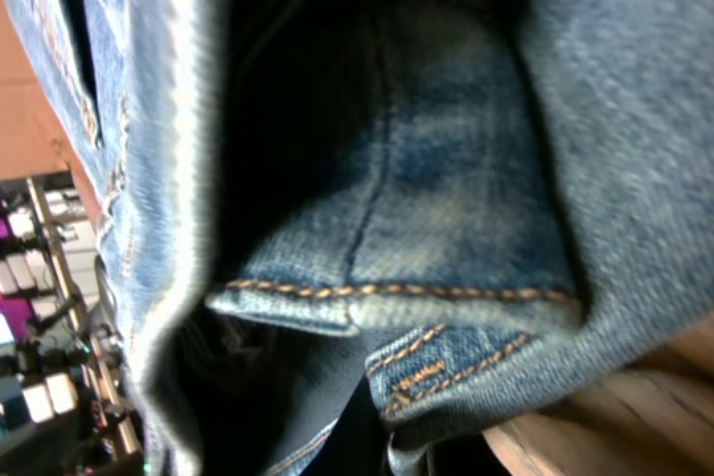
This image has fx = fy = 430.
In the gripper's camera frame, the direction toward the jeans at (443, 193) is up.
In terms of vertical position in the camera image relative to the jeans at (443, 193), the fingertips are further down.
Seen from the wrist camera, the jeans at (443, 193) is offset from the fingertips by 6 millimetres to the right.
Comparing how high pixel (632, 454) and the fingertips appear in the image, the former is lower.
